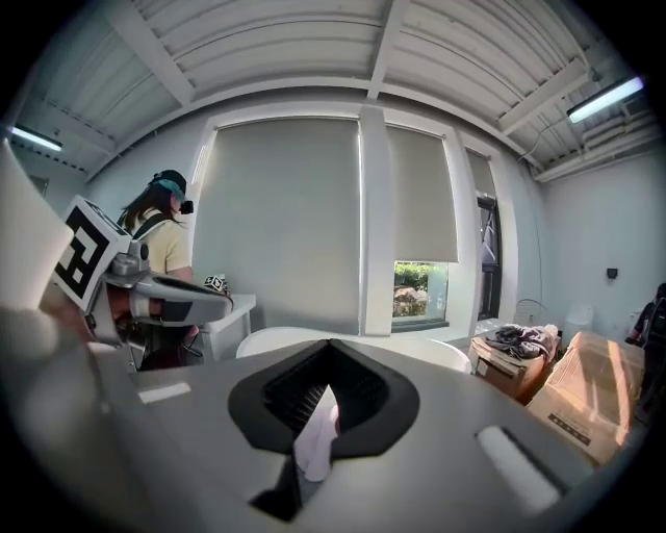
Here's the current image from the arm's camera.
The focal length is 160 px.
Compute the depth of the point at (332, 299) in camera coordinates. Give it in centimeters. About 125.5 centimeters.
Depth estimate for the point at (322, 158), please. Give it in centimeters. Roughly 124.5 centimeters from the viewpoint.
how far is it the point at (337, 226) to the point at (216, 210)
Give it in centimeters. Around 110.2 centimeters.
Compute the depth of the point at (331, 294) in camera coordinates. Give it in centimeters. It's 125.4 centimeters away.
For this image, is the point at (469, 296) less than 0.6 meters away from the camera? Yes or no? No
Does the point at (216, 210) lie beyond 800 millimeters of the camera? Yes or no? Yes
